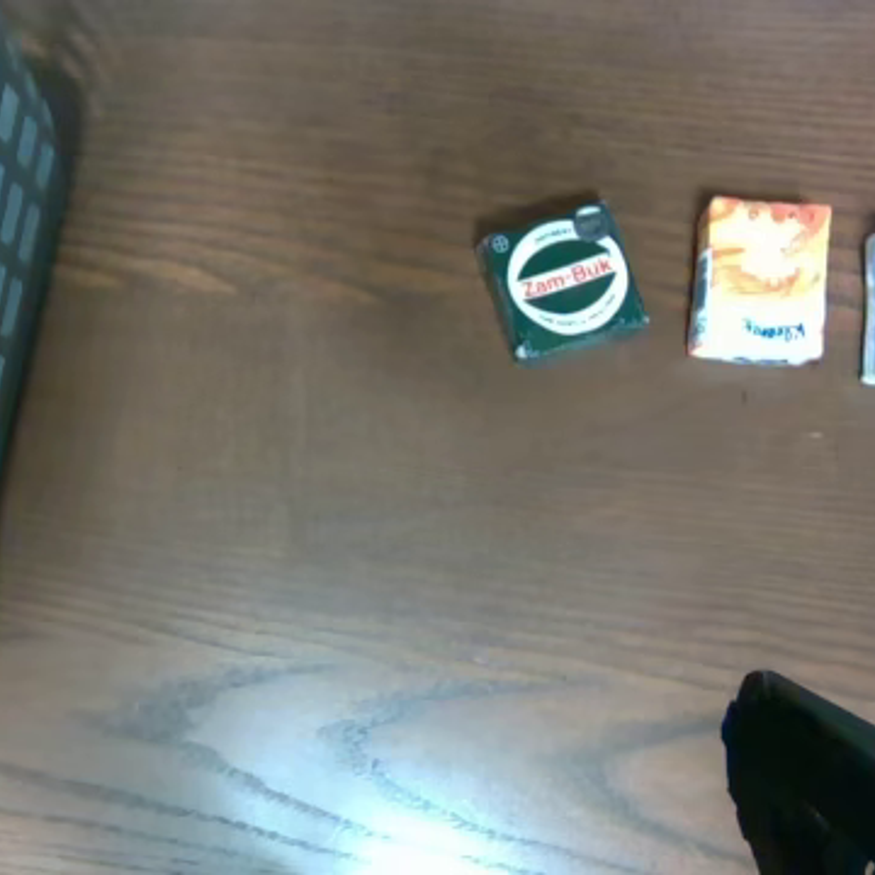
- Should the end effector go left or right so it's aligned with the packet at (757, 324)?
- right
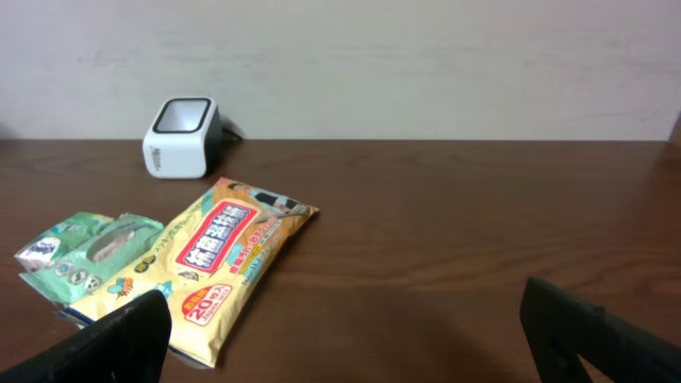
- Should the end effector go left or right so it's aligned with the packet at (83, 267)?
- left
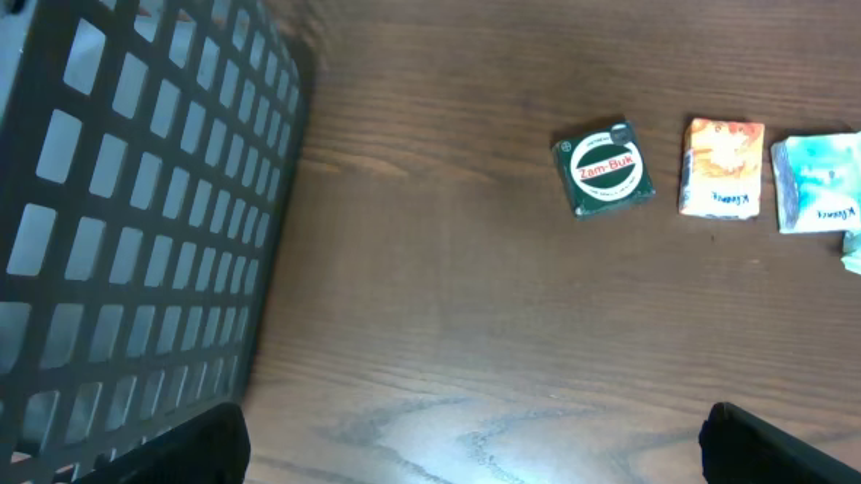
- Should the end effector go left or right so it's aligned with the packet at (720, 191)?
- right
